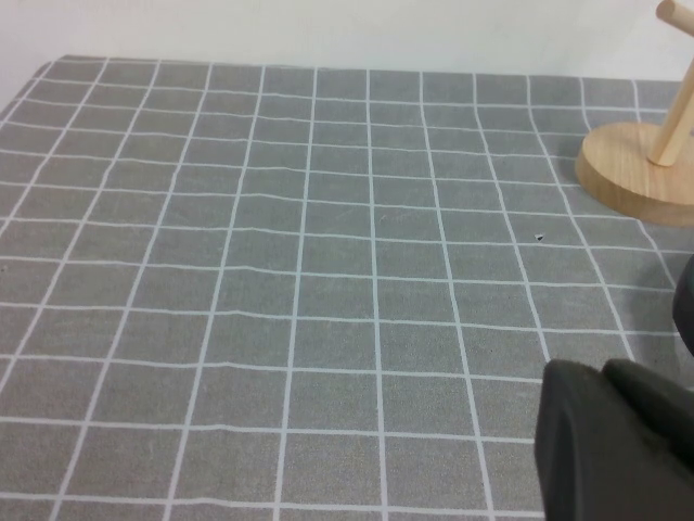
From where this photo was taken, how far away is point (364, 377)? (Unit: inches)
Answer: 14.9 inches
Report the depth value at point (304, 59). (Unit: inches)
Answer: 25.8 inches
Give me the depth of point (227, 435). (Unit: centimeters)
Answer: 34.6 centimeters
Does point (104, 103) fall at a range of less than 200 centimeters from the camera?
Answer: yes
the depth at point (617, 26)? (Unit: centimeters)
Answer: 62.4 centimeters
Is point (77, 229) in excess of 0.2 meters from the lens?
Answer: yes
